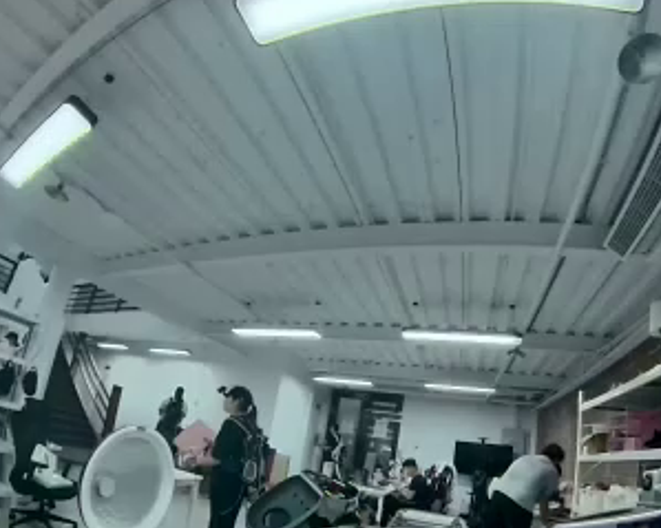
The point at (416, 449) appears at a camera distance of 427.2 cm.
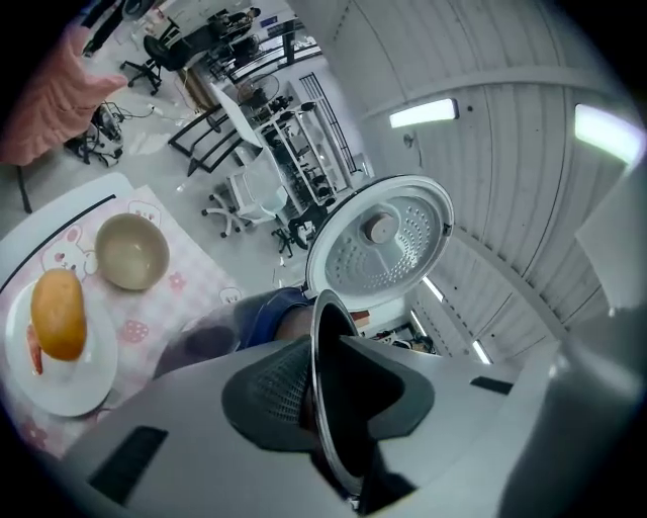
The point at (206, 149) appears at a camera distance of 155.2 cm.
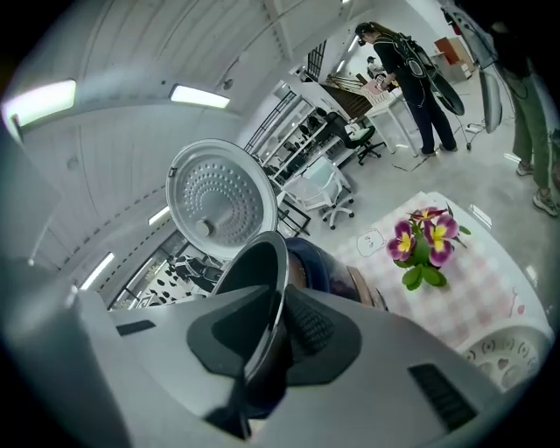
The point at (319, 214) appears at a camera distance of 230.2 cm.
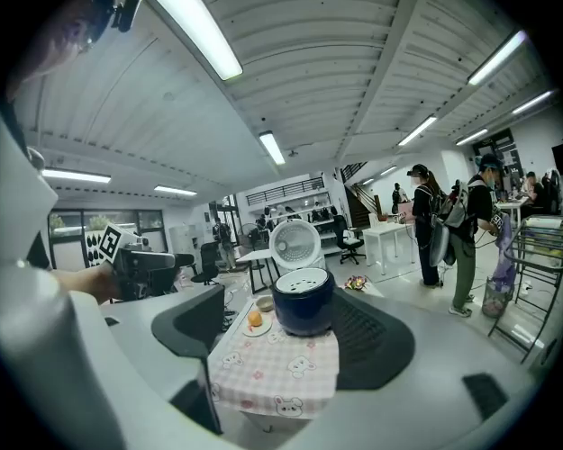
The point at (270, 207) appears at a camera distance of 408.6 cm.
